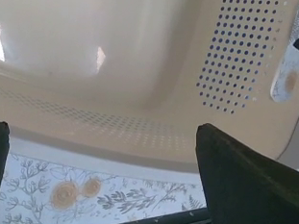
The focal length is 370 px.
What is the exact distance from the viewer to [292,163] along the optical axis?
1.253 ft

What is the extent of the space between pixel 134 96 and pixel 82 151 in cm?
26.7

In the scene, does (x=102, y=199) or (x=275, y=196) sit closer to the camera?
(x=275, y=196)

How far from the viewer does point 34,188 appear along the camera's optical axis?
17.60 inches

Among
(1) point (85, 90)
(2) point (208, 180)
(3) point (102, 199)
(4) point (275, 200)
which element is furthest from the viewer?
(3) point (102, 199)

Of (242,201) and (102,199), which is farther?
(102,199)

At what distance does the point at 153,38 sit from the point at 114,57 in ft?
0.21

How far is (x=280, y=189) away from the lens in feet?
0.28

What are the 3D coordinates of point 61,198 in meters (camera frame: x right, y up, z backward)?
(-0.113, -0.110, -0.476)

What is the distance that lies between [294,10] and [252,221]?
374 mm

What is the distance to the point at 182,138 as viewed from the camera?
0.39 m

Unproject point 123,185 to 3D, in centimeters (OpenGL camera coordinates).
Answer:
(-3.8, -10.4, -54.0)

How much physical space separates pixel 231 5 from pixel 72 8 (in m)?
0.21

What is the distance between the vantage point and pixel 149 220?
1.964 ft

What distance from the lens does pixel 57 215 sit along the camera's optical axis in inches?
18.86

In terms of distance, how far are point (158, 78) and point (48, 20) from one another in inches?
6.91

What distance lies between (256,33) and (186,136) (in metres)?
0.15

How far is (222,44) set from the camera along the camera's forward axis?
481 mm

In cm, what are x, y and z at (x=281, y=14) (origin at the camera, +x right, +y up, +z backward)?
(14.8, 11.0, -43.1)

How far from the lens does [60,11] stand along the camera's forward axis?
381mm

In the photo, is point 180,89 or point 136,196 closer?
point 180,89

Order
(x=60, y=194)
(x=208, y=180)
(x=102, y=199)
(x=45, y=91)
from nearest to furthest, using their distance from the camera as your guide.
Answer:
(x=208, y=180) → (x=45, y=91) → (x=60, y=194) → (x=102, y=199)

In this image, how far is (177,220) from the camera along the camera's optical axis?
2.107 ft
